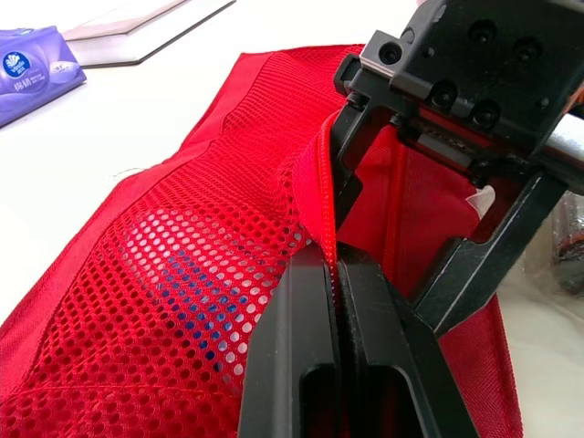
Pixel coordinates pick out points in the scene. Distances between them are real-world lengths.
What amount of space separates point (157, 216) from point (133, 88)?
304mm

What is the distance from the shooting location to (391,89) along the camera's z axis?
0.363ft

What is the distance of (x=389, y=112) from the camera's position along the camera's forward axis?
0.119m

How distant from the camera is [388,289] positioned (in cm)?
7.0

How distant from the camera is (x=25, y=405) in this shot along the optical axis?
0.110 m

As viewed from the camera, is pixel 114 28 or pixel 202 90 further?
pixel 114 28

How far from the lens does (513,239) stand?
0.329ft

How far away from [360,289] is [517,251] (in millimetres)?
60

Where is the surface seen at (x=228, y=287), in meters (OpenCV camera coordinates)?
(-0.021, 0.022, 0.115)

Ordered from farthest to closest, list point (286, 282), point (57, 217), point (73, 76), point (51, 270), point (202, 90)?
point (73, 76) > point (202, 90) > point (57, 217) > point (51, 270) > point (286, 282)

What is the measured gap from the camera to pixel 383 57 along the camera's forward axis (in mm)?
112

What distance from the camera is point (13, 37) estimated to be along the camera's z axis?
403 mm

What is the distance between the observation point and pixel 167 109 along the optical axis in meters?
0.319

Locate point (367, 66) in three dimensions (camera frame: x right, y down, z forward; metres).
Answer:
(0.024, -0.049, 0.115)

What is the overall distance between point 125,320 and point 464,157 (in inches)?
5.03

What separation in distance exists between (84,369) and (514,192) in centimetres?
14.2

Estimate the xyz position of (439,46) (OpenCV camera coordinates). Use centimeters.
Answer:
(3.9, -4.6, 9.4)

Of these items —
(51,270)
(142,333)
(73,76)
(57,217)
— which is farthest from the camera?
(73,76)

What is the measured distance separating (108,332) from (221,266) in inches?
1.70

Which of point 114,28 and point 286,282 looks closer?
point 286,282

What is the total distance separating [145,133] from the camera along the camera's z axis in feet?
0.959

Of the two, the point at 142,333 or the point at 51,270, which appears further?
the point at 51,270

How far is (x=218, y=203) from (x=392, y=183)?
8.6cm
